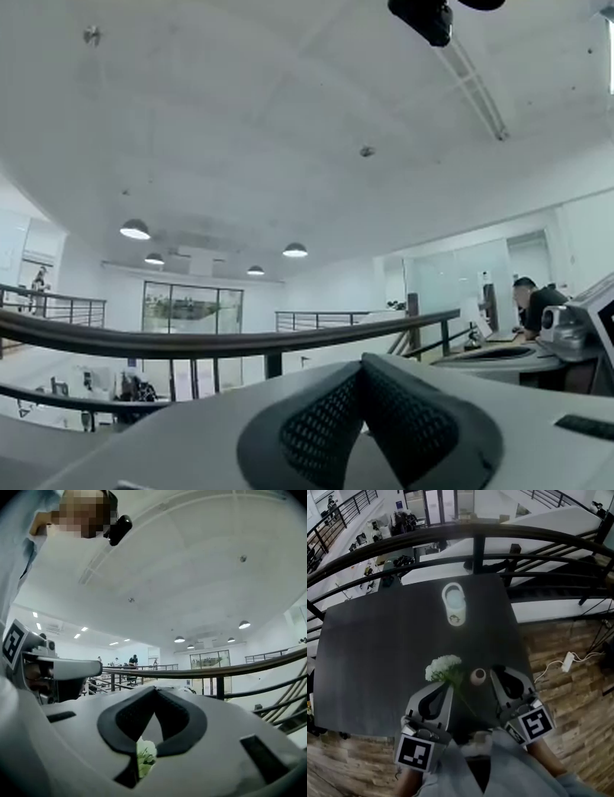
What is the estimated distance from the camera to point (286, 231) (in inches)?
254.14

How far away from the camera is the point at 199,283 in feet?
22.98

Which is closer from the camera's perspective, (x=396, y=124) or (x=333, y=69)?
(x=333, y=69)

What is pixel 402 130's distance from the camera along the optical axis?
2750 mm

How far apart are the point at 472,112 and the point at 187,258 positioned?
7395 mm

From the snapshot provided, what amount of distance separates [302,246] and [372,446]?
422.9 centimetres

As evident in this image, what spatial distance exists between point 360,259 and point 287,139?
288.6cm

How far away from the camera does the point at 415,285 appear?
16.175ft

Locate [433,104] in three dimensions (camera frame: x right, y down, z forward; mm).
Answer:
(1539, -1903, 2238)

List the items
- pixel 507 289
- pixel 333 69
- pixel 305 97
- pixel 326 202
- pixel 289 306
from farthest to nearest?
pixel 289 306 > pixel 326 202 > pixel 507 289 > pixel 305 97 > pixel 333 69

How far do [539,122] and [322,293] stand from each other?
18.831 ft

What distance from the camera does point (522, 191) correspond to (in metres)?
1.95

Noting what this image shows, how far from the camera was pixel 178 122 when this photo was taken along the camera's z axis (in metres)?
3.00

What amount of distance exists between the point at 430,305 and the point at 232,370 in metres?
7.30

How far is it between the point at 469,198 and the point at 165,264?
25.382 feet

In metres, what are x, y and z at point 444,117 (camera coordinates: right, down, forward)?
(1.812, -1.847, 2.375)

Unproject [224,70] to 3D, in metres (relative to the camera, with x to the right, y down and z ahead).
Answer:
(-1.089, -2.030, 2.238)

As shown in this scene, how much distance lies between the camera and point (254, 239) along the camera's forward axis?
687.4 centimetres

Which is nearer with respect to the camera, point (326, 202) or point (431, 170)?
point (431, 170)

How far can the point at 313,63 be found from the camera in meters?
2.07

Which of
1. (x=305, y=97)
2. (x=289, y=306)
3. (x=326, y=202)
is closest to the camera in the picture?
(x=305, y=97)

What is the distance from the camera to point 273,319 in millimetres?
6961

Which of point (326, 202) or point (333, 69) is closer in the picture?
point (333, 69)
